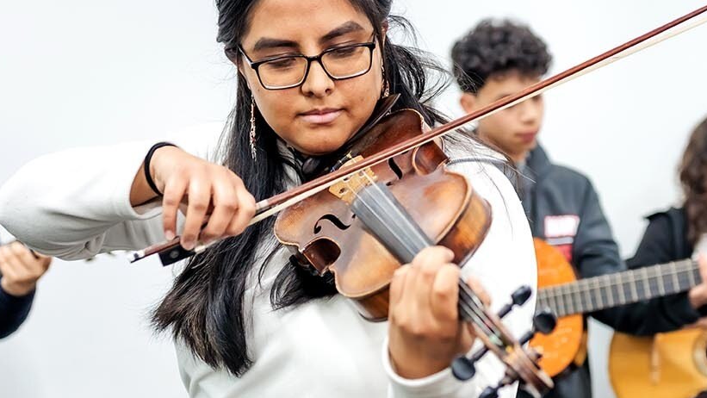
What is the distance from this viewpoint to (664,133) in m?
3.50

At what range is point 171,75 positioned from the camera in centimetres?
323

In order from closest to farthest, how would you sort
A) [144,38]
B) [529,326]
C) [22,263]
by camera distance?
[529,326] → [22,263] → [144,38]

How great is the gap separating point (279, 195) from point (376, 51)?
0.19m

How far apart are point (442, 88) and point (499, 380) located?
483mm

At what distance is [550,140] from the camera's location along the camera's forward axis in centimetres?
343

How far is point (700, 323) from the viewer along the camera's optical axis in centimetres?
295

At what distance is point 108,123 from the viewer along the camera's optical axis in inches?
126

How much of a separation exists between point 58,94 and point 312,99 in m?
1.98

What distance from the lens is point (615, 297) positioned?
277cm

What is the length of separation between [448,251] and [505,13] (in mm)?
2354

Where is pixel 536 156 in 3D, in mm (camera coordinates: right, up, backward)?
(446, 103, -3075)

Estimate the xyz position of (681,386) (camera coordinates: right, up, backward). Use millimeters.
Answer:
(781, -445, -2976)

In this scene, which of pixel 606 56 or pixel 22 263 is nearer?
pixel 606 56

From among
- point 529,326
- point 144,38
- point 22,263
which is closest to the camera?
point 529,326

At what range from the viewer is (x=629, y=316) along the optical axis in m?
2.98

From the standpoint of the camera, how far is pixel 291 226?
1311 millimetres

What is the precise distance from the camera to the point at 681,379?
2980 millimetres

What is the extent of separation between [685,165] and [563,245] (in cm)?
40

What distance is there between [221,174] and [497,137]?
171 centimetres

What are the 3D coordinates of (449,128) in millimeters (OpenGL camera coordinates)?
(100, 73, -1333)

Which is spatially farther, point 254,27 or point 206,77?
point 206,77

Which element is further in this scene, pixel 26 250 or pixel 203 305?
pixel 26 250
